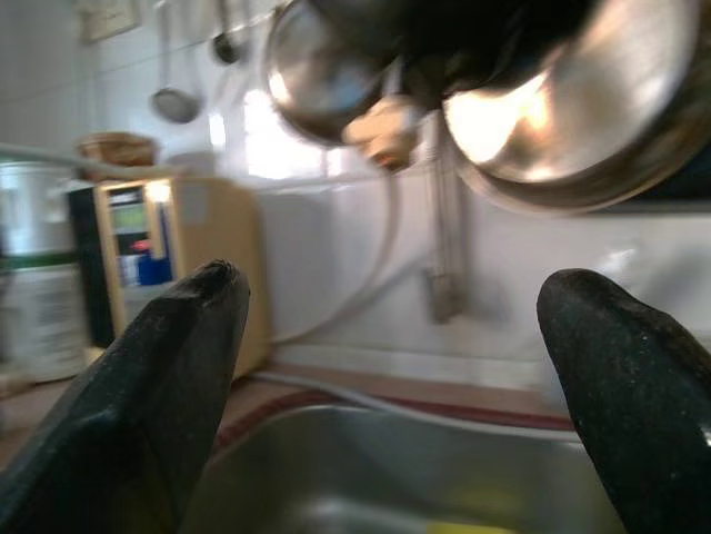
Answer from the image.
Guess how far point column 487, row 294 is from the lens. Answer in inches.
21.6

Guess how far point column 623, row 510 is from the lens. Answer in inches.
2.7

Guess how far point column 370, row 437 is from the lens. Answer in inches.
21.5

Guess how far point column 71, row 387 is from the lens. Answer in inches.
2.3

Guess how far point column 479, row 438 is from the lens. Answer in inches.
19.0

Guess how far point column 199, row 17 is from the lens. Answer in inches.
26.3

